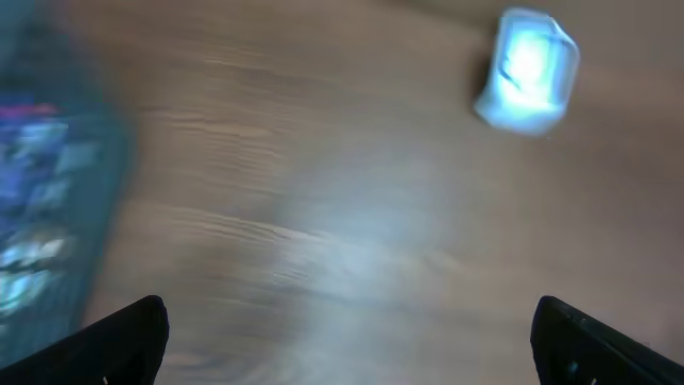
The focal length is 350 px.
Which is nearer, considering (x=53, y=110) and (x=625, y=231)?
(x=53, y=110)

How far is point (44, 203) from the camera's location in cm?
40.0

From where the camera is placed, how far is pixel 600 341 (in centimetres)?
6.7

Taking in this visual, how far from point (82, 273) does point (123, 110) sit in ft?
0.667

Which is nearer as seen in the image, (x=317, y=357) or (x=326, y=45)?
(x=317, y=357)

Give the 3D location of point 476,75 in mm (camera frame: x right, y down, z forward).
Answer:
(207, -185, 540)

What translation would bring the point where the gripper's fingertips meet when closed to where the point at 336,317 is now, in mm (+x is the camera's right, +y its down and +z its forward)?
(-8, 118, 333)

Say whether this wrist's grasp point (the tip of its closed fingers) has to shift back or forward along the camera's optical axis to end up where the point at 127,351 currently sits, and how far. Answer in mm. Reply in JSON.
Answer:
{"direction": "back", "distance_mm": 17}

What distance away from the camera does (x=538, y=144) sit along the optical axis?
53.1 cm

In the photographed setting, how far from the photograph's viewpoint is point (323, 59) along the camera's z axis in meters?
0.503

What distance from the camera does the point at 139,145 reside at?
434 mm

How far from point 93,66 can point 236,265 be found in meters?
0.319

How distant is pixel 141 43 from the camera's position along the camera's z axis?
0.464 meters

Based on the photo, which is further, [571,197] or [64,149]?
[571,197]

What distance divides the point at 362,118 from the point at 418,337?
302 mm

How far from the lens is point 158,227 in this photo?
0.417 metres

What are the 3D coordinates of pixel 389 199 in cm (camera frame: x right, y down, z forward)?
(6.2, 0.8, 47.3)

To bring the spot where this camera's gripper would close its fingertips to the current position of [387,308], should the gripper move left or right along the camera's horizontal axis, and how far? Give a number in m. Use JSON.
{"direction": "right", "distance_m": 0.057}

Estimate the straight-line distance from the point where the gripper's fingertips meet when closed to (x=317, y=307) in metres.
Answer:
0.350

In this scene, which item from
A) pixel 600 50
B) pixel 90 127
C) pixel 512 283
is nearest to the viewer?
pixel 90 127

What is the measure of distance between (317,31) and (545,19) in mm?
319

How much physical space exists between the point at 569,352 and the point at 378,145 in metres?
0.426

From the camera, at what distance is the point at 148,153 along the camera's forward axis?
1.424ft

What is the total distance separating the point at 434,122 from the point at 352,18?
0.202 metres

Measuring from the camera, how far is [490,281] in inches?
18.53

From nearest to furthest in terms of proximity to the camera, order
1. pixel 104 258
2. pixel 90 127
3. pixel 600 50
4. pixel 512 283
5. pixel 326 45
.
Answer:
pixel 104 258 < pixel 90 127 < pixel 512 283 < pixel 326 45 < pixel 600 50

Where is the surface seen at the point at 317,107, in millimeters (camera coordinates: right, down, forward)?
(-36, -120, 485)
